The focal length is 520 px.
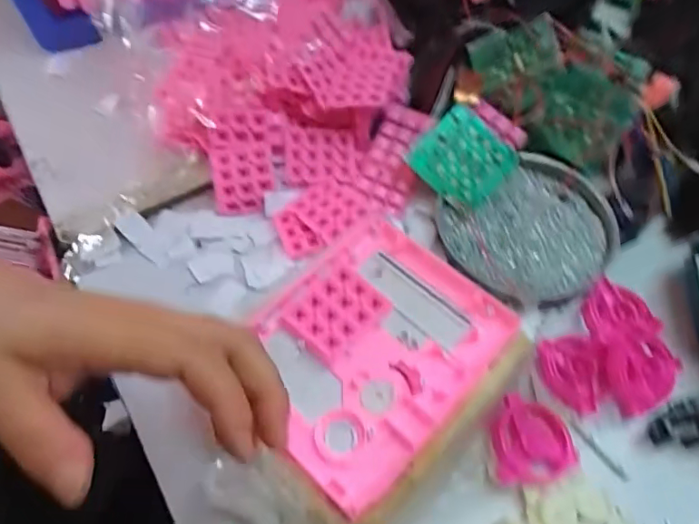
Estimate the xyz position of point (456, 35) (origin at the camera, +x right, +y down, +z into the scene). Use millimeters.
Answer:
(91, -193, 441)

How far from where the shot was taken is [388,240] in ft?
1.249

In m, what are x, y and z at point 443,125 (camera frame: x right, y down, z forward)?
(0.075, -0.109, 0.414)

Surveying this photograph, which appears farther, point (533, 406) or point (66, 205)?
point (66, 205)

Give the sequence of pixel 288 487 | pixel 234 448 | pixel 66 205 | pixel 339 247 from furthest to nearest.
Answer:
pixel 66 205, pixel 339 247, pixel 288 487, pixel 234 448

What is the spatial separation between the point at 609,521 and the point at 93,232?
0.414 m

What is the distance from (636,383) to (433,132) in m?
0.233

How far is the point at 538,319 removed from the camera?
1.248 feet

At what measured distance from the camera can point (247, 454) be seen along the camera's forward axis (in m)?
0.200

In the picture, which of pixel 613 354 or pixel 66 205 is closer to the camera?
pixel 613 354

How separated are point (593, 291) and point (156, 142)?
372 mm

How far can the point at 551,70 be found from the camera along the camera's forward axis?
17.24 inches

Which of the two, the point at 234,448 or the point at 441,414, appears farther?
the point at 441,414

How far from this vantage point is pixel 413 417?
313 millimetres

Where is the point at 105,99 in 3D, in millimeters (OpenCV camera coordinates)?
(-236, -158, 501)

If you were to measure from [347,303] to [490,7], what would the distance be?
0.351 meters

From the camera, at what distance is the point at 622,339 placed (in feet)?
1.137

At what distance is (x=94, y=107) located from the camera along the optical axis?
1.664 feet

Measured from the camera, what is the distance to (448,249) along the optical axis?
1.337 ft

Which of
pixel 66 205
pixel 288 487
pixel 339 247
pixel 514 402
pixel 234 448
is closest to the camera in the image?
pixel 234 448

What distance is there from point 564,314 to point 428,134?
0.576ft

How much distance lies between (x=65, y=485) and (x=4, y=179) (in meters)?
0.788

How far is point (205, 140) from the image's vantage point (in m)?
0.445
